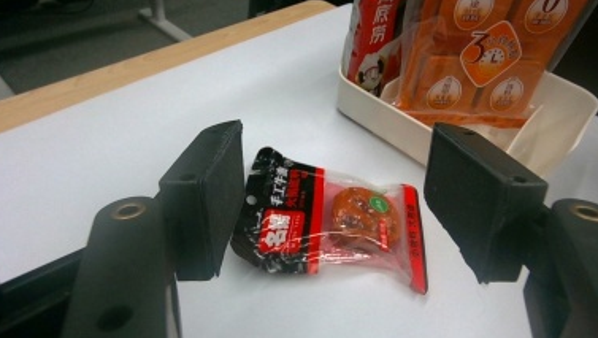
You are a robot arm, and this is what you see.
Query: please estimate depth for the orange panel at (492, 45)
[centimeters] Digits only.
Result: 30.4
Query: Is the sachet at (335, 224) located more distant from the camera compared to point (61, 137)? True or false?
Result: False.
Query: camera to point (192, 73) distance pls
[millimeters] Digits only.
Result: 418
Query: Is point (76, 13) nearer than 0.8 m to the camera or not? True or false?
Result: False.
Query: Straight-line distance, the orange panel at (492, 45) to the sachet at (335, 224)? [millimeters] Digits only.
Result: 219
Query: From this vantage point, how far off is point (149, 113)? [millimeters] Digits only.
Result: 359
